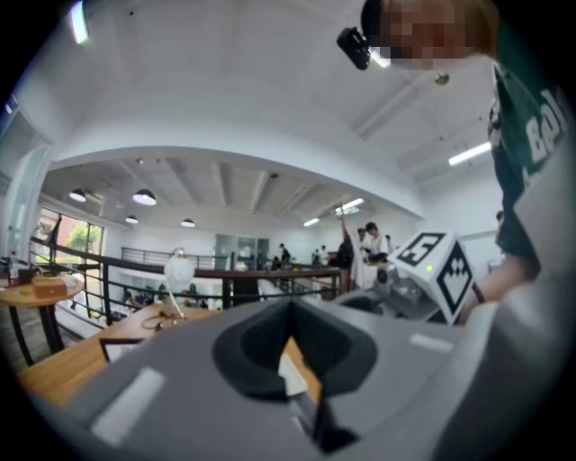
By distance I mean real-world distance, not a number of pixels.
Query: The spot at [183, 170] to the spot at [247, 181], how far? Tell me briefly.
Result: Just about 227 centimeters.
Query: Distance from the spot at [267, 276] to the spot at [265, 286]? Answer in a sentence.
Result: My estimate is 417 centimeters.
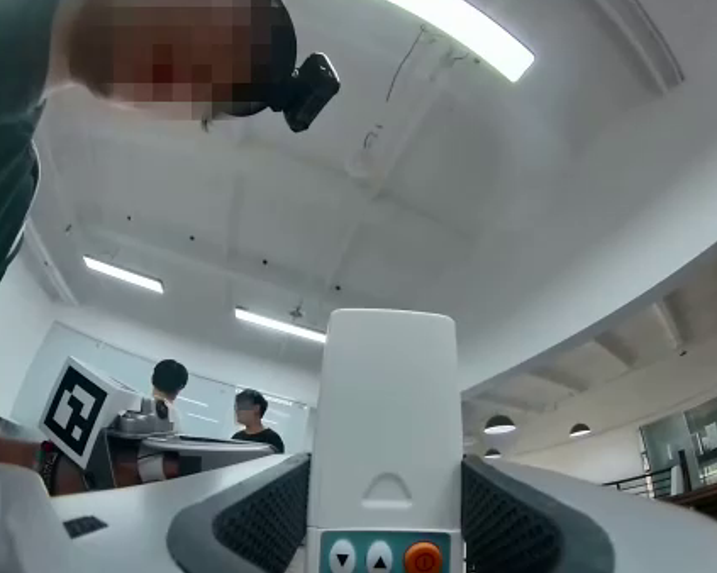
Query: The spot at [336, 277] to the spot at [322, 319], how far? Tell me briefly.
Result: Just about 89 centimeters.
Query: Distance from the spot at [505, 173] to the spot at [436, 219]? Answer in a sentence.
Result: My estimate is 92 centimeters.
